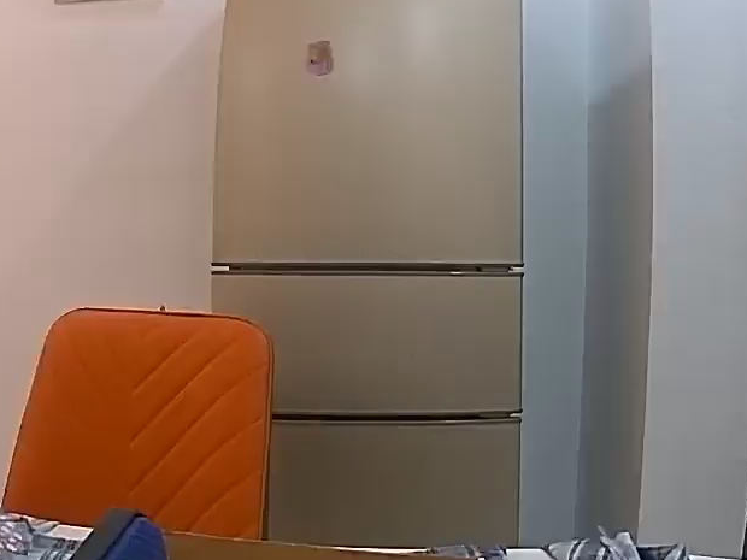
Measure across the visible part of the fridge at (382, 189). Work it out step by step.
True size ≈ 51.5 cm
Edge pixels: (215, 189), (521, 189)
Size in the image = 521 − 215 = 306 px
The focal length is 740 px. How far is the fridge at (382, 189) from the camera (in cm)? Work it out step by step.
Depth = focal length × true size ÷ size in the image = 740 × 51.5 ÷ 306 = 124.5 cm
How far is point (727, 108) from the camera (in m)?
1.35
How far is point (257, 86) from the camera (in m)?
1.18
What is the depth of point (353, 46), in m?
1.19
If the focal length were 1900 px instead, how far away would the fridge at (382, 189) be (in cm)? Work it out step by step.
Depth = focal length × true size ÷ size in the image = 1900 × 51.5 ÷ 306 = 319.8 cm
